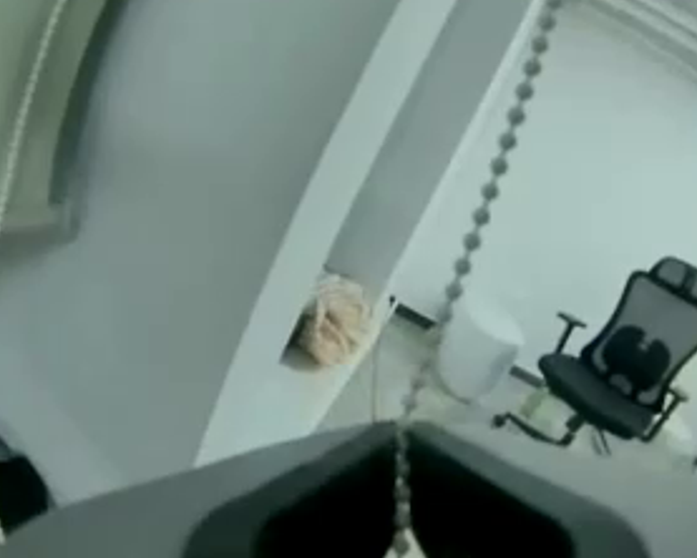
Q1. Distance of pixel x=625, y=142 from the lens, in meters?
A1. It's about 1.95 m away.

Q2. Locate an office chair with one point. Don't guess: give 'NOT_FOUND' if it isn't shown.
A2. x=640, y=343

